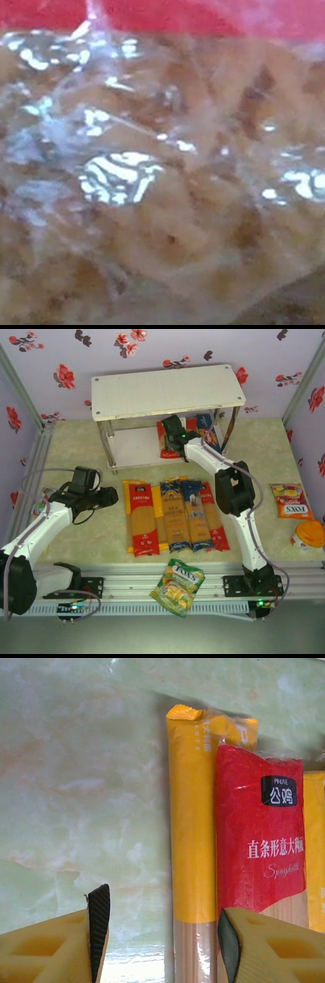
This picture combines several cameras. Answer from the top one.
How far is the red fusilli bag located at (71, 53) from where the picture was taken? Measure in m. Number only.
0.076

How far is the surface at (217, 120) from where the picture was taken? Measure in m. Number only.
0.077

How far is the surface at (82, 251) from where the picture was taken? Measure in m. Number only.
0.075

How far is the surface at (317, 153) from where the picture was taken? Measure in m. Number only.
0.080

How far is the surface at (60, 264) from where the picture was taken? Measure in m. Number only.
0.075

